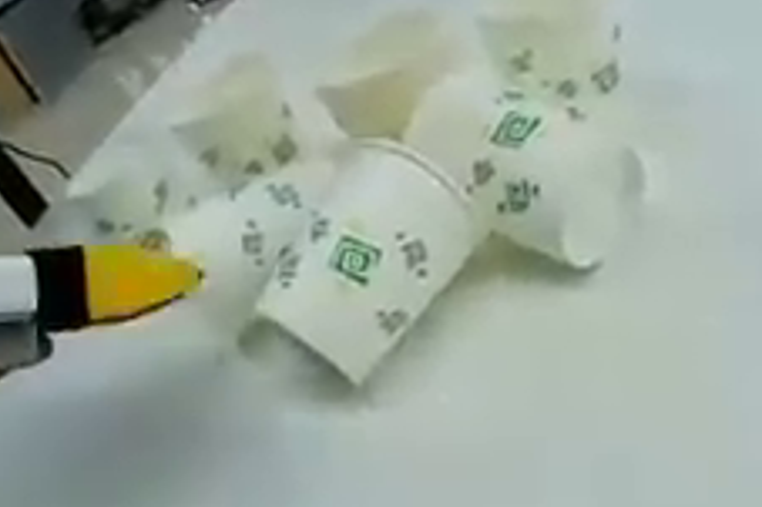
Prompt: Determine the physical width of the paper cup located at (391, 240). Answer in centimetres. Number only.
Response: 5.6

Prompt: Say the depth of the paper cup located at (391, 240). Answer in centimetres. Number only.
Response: 26.0

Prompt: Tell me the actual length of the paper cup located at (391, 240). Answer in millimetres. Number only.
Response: 80

